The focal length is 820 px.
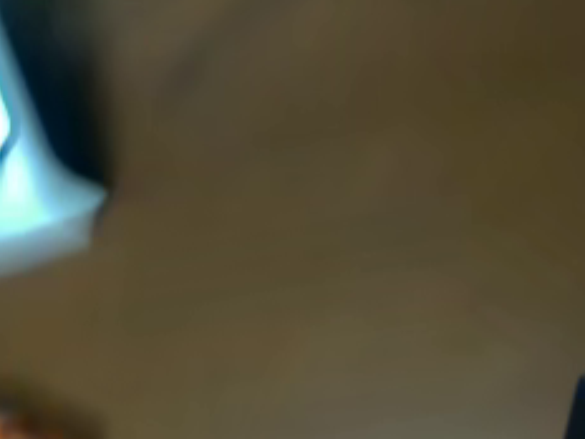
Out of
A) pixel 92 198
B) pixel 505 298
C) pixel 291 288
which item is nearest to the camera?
pixel 505 298

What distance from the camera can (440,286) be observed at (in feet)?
1.185

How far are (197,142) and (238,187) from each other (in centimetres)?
3.3

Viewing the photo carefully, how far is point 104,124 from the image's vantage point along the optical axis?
1.405ft

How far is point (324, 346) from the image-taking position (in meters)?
0.377

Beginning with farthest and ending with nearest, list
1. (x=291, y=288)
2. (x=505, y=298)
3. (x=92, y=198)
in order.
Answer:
1. (x=92, y=198)
2. (x=291, y=288)
3. (x=505, y=298)

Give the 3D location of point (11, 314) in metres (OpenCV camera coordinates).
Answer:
(-0.158, 0.054, 0.444)

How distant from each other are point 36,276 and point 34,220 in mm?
55

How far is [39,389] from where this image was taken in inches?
17.08

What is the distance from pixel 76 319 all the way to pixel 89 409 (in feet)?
0.155

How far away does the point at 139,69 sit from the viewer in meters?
0.422

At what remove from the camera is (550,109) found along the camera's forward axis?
34.9 cm

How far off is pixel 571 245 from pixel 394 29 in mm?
117

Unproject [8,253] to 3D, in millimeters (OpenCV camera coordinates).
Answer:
(-161, 20, 447)

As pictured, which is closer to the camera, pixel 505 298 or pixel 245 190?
pixel 505 298

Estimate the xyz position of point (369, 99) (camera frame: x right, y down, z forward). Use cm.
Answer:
(3.3, -5.4, 37.7)

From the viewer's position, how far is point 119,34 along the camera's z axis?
428mm

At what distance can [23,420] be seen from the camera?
17.14 inches

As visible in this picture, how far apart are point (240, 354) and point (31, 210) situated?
12.1cm

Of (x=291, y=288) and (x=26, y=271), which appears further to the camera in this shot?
(x=26, y=271)

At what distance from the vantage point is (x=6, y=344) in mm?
444

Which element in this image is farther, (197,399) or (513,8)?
(197,399)

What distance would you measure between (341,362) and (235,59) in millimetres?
152
